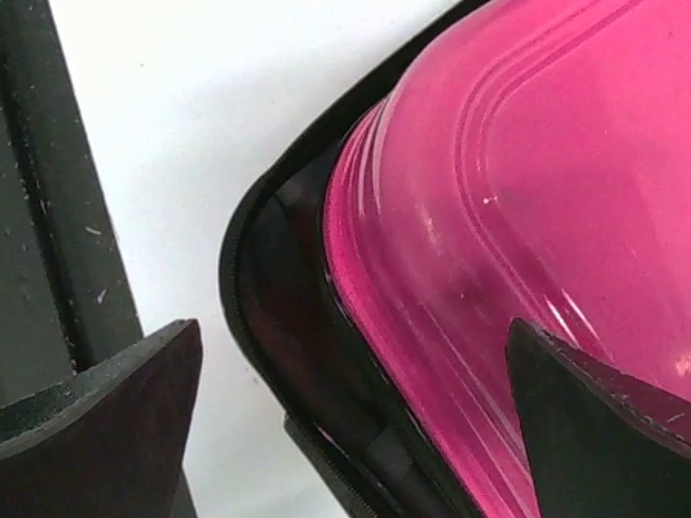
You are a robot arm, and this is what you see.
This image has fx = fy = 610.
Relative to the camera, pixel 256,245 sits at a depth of 27.3 centimetres.
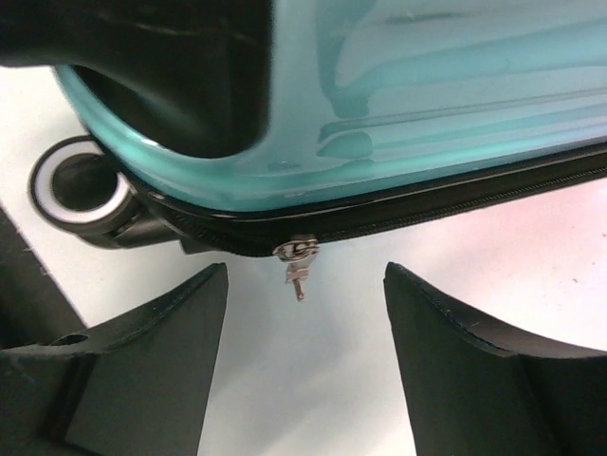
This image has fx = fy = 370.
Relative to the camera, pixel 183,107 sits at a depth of 7.3 centimetres.
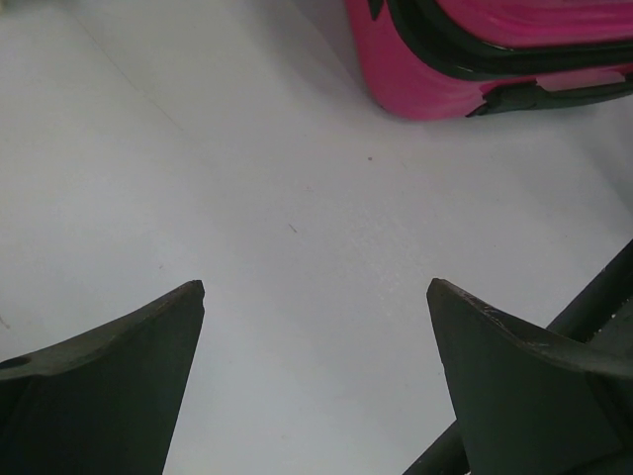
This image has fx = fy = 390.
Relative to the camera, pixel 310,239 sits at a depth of 35.2 centimetres.
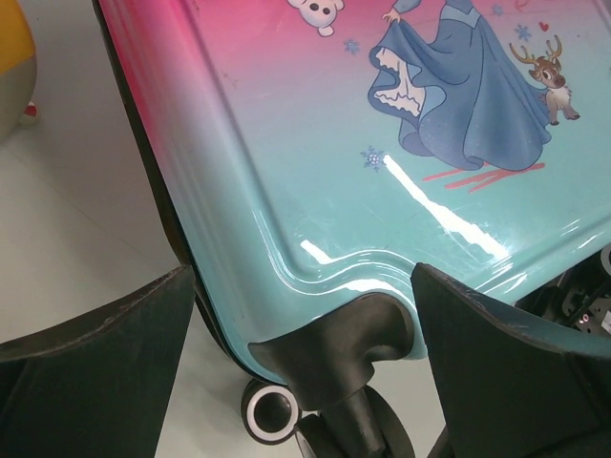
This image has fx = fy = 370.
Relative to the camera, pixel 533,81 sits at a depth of 27.6 centimetres.
